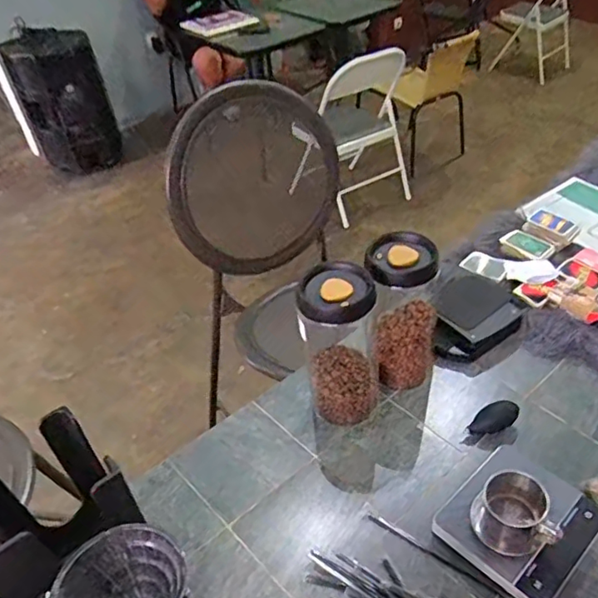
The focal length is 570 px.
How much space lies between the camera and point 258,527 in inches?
28.35

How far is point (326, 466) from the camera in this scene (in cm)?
77.6

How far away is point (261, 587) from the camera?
2.153ft

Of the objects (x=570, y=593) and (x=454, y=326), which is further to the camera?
(x=454, y=326)

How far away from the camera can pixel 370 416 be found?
83.3cm

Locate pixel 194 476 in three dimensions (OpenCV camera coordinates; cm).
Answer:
(-14.3, 24.7, 79.3)

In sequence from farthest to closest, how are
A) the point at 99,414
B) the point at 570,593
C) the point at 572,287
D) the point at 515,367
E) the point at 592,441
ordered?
1. the point at 99,414
2. the point at 572,287
3. the point at 515,367
4. the point at 592,441
5. the point at 570,593

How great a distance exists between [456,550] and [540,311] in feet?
1.49

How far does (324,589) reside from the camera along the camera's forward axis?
0.64 meters

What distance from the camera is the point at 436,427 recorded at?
81.4 centimetres

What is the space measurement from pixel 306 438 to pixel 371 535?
0.594ft

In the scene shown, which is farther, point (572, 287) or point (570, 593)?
point (572, 287)

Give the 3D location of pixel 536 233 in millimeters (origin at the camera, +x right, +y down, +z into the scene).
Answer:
(477, -131, 1109)

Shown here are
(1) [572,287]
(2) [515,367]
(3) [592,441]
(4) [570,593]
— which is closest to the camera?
(4) [570,593]

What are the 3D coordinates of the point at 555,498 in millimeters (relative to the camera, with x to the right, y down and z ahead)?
(320, 249, 659)

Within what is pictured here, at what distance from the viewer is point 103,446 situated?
219.6 cm

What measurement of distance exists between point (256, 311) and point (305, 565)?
71.1 cm

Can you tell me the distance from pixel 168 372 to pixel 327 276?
6.202 ft

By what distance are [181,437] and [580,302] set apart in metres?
1.39

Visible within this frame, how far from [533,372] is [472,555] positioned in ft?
1.14

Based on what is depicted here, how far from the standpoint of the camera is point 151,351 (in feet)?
8.24

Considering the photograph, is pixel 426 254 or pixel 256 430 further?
pixel 256 430

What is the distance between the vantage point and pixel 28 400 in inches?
91.32
